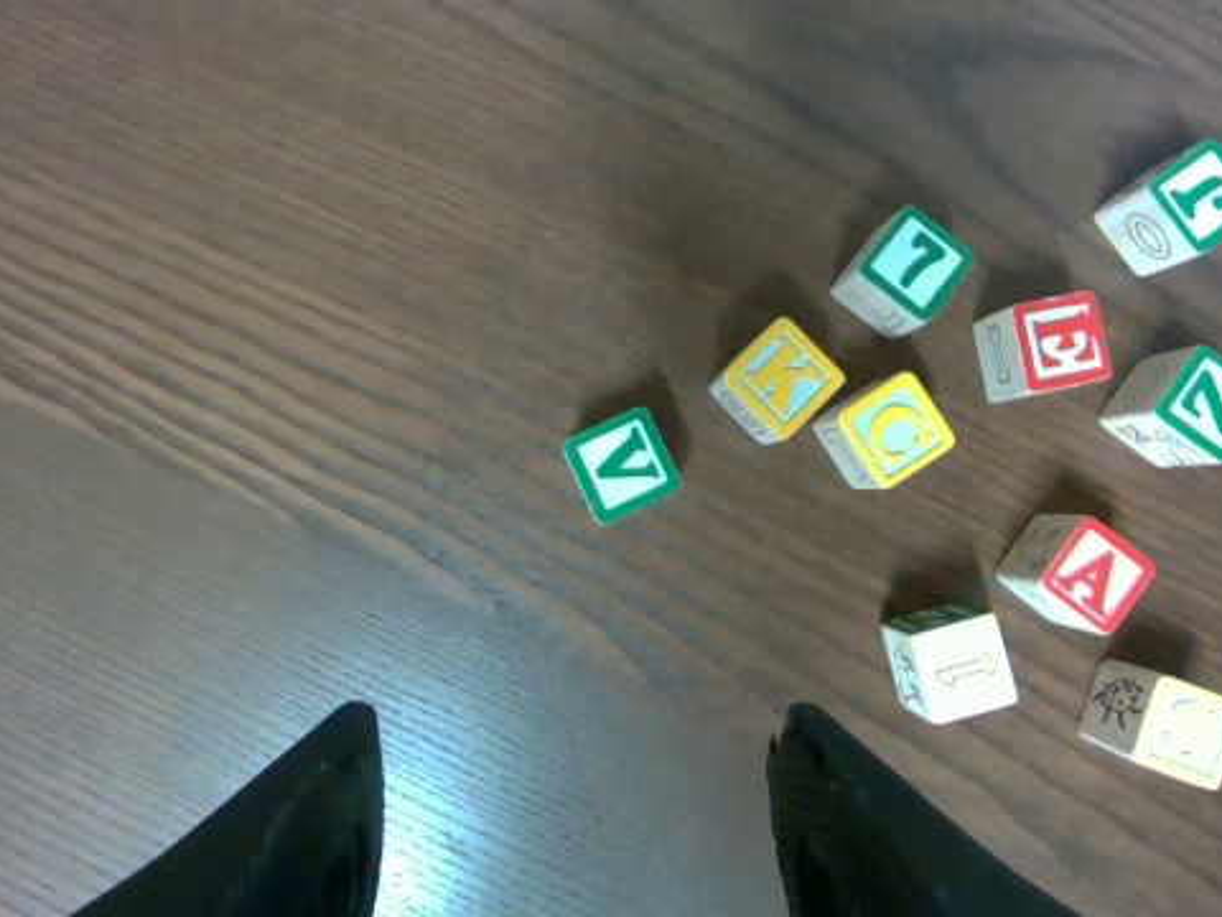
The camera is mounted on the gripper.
is the yellow-faced cube at (x=777, y=383) thinner than 7.3 centimetres across
Yes or no? Answer: yes
